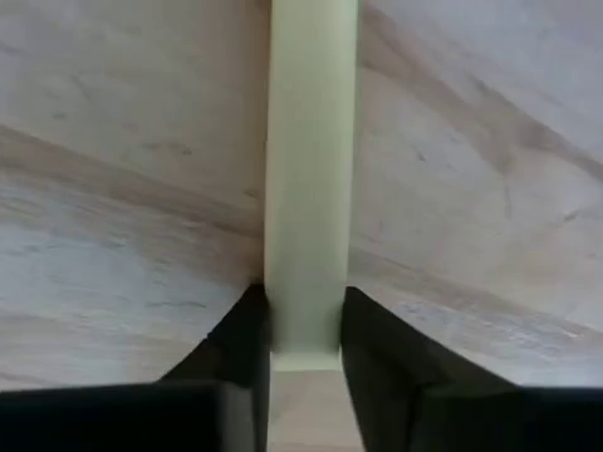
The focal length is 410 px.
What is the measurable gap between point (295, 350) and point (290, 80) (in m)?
0.060

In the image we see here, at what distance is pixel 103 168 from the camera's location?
82 mm

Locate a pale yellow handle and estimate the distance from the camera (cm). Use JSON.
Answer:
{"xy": [310, 151], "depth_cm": 8.6}

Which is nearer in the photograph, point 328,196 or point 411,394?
point 411,394

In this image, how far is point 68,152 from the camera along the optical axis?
3.11 inches

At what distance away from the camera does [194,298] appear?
102mm

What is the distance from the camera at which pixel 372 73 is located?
0.089m

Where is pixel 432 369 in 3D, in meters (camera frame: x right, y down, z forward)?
(0.020, 0.022, 0.065)

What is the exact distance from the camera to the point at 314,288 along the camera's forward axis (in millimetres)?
93

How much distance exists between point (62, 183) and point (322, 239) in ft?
0.187

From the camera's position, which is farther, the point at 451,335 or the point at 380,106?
the point at 451,335

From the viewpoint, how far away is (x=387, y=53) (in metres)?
0.087

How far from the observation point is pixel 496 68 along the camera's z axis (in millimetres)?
94

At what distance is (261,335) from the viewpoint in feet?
0.248

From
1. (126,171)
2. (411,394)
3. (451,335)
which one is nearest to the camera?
(411,394)

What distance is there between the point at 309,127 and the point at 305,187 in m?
0.013

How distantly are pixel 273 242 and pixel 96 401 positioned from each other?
0.059m

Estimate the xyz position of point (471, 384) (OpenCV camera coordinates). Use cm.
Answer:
(2.5, 2.3, 6.1)
